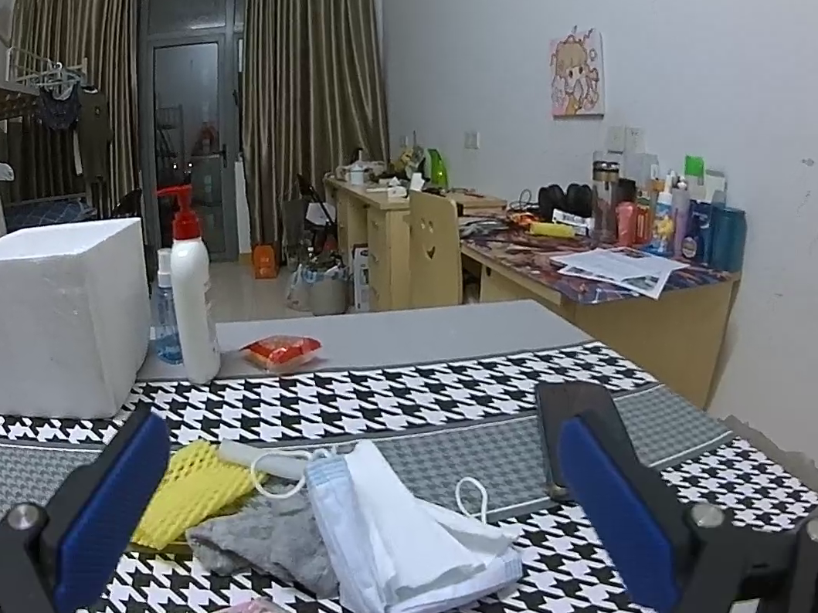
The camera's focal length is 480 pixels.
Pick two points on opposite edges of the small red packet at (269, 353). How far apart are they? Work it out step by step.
True span ≈ 8.3 cm
Opposite edges: (243, 353), (317, 353)
Apparent span = 317 − 243 = 74 px
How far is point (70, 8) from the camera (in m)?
3.02
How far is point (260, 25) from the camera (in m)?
3.47
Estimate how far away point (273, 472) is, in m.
0.32
